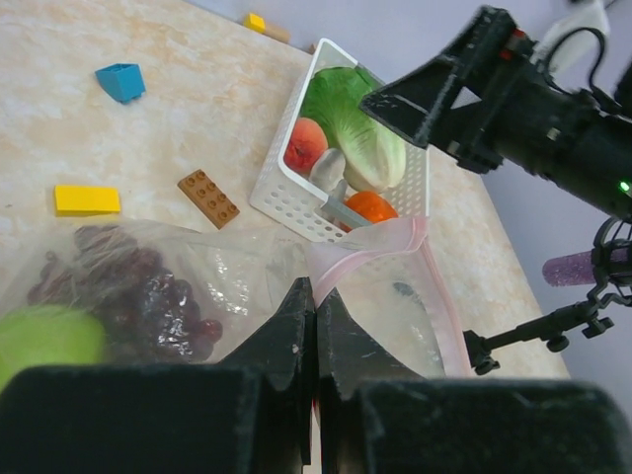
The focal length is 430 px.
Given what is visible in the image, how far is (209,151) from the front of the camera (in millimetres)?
490

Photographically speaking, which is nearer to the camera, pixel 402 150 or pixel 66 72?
pixel 66 72

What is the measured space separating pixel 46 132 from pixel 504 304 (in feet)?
2.232

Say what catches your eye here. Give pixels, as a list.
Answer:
- green fruit (33, 345)
- zip-top bag (233, 276)

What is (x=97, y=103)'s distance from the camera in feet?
1.416

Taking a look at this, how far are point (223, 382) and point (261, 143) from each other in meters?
0.533

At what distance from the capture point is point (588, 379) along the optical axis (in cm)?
75.4

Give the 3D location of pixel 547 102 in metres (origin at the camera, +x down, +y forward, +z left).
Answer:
(-0.093, 0.293, -0.160)

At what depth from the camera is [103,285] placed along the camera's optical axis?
31.9cm

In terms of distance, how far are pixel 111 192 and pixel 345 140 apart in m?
0.296

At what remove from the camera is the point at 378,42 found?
775mm

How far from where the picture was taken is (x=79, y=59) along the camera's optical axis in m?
0.443

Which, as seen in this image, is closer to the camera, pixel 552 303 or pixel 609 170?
pixel 609 170

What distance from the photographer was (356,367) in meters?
0.078

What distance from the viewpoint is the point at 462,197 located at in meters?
0.804

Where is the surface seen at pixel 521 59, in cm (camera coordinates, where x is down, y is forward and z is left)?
(-12.1, 28.9, -14.0)

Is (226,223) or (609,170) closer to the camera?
(609,170)

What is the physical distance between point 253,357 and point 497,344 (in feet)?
1.537
